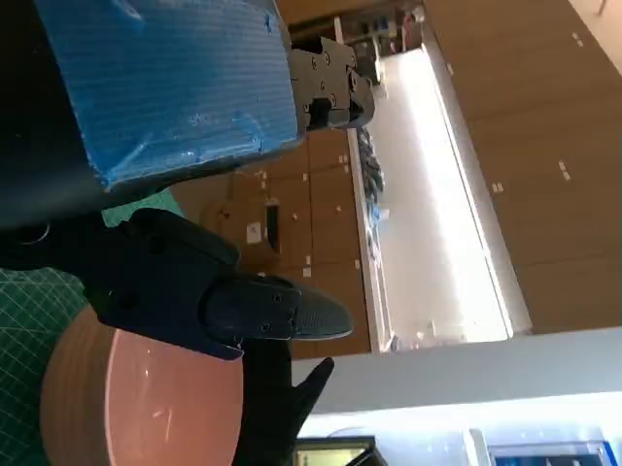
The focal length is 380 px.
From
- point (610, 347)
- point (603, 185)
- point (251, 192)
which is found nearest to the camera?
point (610, 347)

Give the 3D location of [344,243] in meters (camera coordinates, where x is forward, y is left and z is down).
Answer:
(2.047, -0.186, 0.041)

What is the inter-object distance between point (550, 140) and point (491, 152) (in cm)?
29.7

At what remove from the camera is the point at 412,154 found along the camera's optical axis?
2.46 meters

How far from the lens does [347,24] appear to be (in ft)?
10.25

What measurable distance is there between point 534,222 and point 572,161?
41.6cm

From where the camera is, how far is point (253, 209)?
2.00 meters

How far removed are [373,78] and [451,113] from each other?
2.504 ft

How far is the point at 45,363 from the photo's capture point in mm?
276

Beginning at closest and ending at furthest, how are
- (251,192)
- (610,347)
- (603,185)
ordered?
(610,347) < (603,185) < (251,192)

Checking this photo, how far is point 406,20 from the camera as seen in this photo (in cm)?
298.4

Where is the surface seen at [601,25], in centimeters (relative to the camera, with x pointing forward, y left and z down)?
(279.4, -215.0, -155.0)

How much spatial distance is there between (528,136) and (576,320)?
1021 millimetres

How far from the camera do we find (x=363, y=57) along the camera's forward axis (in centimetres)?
290.1

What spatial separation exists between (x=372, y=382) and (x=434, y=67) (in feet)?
7.82

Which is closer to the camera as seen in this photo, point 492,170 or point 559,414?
point 559,414

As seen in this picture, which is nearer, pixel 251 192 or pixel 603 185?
pixel 603 185

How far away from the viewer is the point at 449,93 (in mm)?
2418

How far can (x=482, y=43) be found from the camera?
97.98 inches

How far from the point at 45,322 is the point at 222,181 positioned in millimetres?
2136

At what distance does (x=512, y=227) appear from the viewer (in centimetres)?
180.3

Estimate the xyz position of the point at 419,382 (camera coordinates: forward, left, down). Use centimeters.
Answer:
(101.9, -29.4, 39.7)
